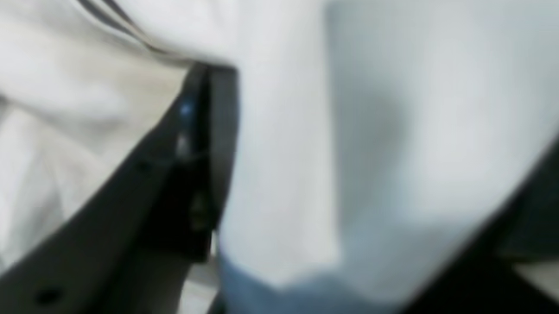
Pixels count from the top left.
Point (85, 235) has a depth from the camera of 6.7 centimetres.
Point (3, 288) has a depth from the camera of 5.8 centimetres.
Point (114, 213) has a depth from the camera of 7.2 centimetres.
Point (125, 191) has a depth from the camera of 7.6 centimetres.
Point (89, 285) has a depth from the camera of 5.8 centimetres.
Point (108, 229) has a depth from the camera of 6.8 centimetres.
